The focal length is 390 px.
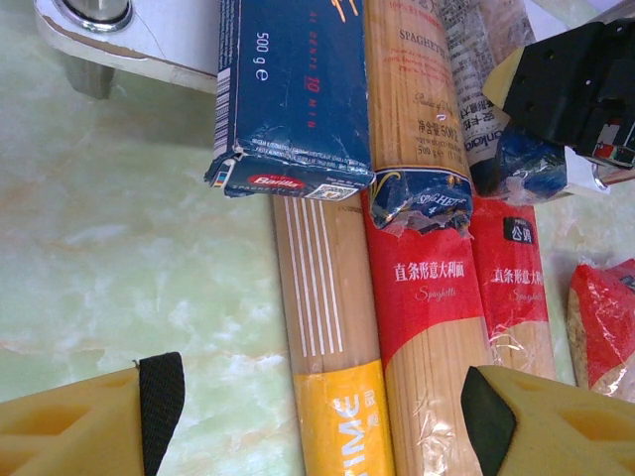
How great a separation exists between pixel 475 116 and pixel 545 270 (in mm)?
248

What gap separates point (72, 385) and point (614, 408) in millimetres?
101

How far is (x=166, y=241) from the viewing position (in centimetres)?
22.6

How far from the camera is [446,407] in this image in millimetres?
249

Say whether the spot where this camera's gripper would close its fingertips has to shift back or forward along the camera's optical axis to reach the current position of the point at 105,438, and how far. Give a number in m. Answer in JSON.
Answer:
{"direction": "back", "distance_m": 0.032}

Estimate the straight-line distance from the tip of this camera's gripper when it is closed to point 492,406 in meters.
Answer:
0.039

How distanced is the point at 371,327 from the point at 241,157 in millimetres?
153

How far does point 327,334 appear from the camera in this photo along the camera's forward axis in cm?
24.0

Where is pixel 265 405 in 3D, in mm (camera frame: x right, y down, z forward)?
(-32, 102, 237)

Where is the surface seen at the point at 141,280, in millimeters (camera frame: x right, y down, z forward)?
(-98, 23, 215)

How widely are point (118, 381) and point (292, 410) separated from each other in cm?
18.6

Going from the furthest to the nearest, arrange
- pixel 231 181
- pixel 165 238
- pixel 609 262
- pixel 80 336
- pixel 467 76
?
pixel 609 262 > pixel 467 76 > pixel 165 238 > pixel 80 336 > pixel 231 181

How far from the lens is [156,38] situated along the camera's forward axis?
179 mm

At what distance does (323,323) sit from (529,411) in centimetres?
17.8

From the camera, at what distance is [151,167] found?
0.230 meters

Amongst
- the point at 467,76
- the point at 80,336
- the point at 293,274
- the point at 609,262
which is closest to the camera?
the point at 80,336

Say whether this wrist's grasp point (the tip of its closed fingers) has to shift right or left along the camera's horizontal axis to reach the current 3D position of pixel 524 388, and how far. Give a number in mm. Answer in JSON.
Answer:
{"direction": "right", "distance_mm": 40}

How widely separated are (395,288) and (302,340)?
7.0 centimetres

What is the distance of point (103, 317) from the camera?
0.662ft

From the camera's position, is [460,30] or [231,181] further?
[460,30]

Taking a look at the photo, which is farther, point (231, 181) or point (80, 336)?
point (80, 336)

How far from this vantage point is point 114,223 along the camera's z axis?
213 millimetres

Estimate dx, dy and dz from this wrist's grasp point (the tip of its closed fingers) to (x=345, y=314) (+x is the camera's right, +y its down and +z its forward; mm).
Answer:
(17, 19, 153)

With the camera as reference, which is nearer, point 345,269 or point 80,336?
point 80,336

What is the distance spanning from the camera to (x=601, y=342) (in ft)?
1.315

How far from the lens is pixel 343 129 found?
0.177 m

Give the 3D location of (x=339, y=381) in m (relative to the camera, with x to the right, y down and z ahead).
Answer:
(0.013, 0.086, 0.234)
